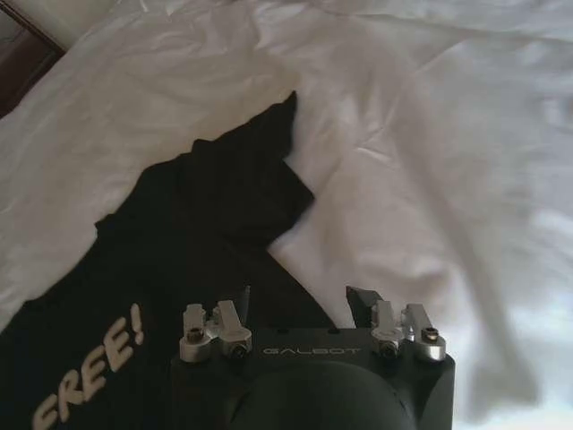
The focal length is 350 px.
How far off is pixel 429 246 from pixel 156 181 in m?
0.370

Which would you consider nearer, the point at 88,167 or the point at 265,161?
the point at 265,161

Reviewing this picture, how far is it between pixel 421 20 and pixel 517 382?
1.111 ft

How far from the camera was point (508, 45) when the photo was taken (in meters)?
0.300

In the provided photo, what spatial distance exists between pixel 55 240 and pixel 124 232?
0.188m

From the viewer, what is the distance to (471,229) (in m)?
0.254

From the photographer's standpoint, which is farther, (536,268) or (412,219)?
(412,219)

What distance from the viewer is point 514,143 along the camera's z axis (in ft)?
0.859

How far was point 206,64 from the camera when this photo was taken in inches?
23.99

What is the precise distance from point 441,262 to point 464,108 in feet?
0.437

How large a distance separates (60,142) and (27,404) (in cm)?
58.4

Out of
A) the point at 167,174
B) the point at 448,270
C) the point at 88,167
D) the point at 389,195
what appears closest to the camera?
the point at 448,270

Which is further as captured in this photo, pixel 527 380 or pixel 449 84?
pixel 449 84

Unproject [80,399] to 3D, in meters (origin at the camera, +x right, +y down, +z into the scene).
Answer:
(-0.212, 0.192, 0.365)

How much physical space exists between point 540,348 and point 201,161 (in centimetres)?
38.7

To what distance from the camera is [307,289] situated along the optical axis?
0.308m

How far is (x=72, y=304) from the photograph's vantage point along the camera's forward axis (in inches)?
18.73

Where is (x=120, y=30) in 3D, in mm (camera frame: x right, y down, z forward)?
(-474, -548, 1021)

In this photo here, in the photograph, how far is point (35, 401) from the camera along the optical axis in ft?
1.325

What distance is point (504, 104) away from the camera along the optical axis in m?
0.278

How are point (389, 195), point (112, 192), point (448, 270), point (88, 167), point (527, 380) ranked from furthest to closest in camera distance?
point (88, 167)
point (112, 192)
point (389, 195)
point (448, 270)
point (527, 380)

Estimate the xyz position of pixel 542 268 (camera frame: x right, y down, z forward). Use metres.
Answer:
(0.169, 0.033, 0.226)

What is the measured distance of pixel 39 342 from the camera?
46.4cm
